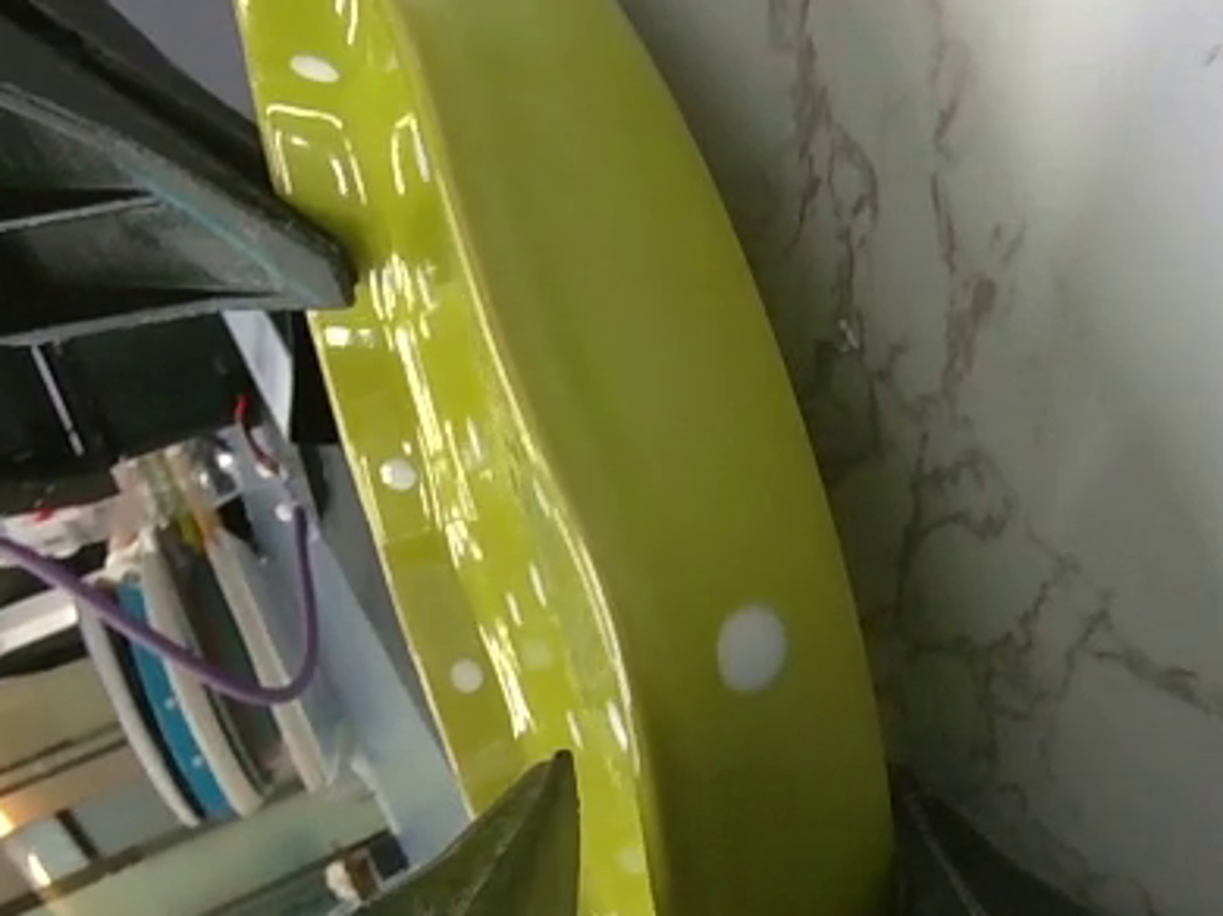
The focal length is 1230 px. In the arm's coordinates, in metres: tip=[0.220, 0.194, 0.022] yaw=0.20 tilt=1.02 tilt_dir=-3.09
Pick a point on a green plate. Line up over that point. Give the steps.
Green plate: at (562, 393)
Going straight down, the gripper lands at: (842, 737)
Gap right in the picture ≈ 0.002 m
Gap up in the picture ≈ 0.062 m
Picture right, in the arm's axes = (cos(yaw), sin(yaw)) = (cos(0.20), sin(0.20)) = (0.980, 0.199)
Picture up, in the arm's axes = (-sin(yaw), cos(yaw)) = (-0.199, 0.980)
Move = gap right * picture right + gap up * picture up = 0.002 * (0.980, 0.199) + 0.062 * (-0.199, 0.980) = (-0.010, 0.061) m
New position = tip + move = (0.220, 0.194) + (-0.010, 0.061) = (0.210, 0.255) m
Length of the move = sqrt((-0.010)^2 + 0.061^2) = 0.062 m
Lined up already (within 0.02 m)? 0.062 >= 0.02, so no
